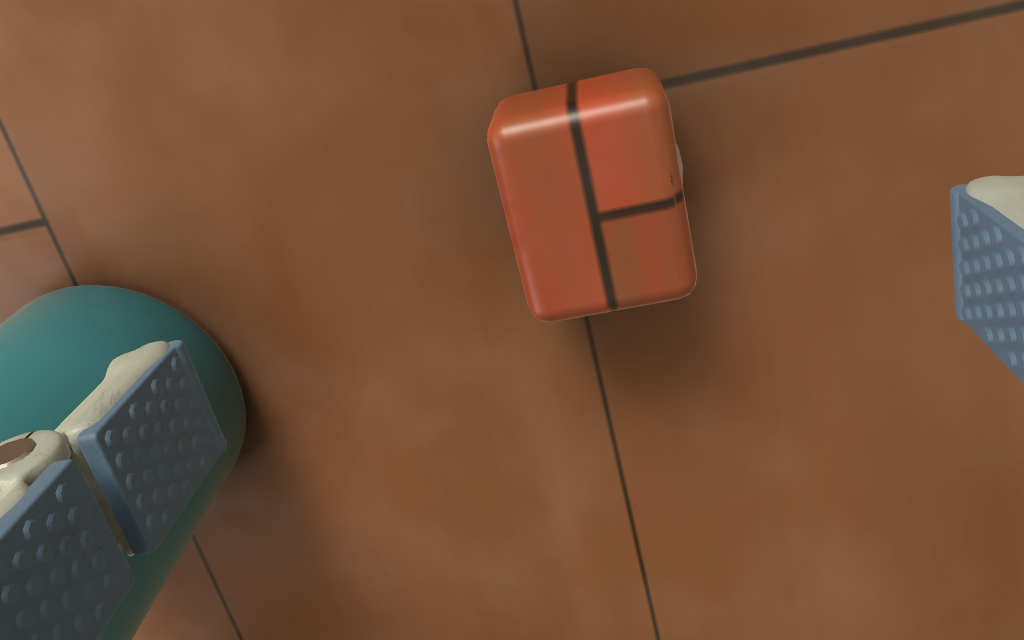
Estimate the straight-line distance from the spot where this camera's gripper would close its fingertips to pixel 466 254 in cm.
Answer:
8.8

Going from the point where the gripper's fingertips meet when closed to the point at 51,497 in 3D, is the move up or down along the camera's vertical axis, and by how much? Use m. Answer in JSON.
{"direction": "down", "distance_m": 0.024}

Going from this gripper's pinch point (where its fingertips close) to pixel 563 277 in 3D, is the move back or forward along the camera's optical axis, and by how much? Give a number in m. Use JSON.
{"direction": "forward", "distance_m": 0.042}

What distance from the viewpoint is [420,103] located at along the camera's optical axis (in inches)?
9.33

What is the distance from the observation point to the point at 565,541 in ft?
0.964

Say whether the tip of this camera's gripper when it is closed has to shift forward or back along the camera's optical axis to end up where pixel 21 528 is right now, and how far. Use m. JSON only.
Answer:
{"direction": "back", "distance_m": 0.043}

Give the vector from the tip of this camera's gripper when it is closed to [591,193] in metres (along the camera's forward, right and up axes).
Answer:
(0.033, 0.009, 0.029)

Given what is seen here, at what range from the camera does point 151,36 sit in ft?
0.768

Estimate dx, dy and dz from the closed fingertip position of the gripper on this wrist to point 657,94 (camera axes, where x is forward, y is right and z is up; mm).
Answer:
(25, 23, 48)

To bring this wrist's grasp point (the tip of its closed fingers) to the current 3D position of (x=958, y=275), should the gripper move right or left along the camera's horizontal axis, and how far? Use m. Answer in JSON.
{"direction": "right", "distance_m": 0.068}

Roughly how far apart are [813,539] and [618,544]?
0.060 meters

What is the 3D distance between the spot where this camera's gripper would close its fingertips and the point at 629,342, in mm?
96

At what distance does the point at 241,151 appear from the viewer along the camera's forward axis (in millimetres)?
246

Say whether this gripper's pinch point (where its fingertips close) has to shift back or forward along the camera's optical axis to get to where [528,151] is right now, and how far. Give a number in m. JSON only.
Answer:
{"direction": "forward", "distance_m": 0.030}

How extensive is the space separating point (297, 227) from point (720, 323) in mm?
119

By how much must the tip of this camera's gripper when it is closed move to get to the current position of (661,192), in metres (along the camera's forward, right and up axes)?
(0.032, 0.024, 0.029)

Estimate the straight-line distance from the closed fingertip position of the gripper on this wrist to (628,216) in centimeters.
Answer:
4.5

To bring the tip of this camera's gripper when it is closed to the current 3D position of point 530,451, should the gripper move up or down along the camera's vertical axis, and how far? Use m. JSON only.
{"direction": "down", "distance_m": 0.038}

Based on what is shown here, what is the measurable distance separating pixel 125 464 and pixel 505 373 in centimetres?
13.3

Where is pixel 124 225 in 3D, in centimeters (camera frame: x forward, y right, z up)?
(25.7, -10.7, 2.6)
